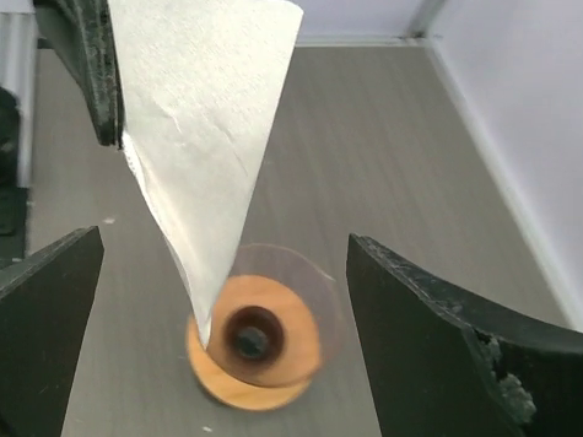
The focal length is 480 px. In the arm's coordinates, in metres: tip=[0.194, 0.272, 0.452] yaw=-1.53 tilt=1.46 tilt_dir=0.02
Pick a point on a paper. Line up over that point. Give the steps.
Paper: pixel (201, 52)
Going straight down, the gripper lands at: (221, 244)
Error right in the image ≈ -0.013 m
Error up in the image ≈ 0.029 m
Image right, in the arm's axes = (cos(yaw), sin(yaw)) = (cos(-1.53), sin(-1.53)) = (0.041, -0.999)
Image up, in the arm's axes = (-sin(yaw), cos(yaw)) = (0.999, 0.041)
Move = error right × image right + error up × image up = -0.013 × (0.041, -0.999) + 0.029 × (0.999, 0.041) = (0.028, 0.014) m
Target = tip + move = (0.194, 0.272) + (0.028, 0.014) = (0.222, 0.286) m
Distance to move = √(0.028² + 0.014²) = 0.031 m
Lined up to begin with (within 0.02 m)? 0.031 ≥ 0.02, so no
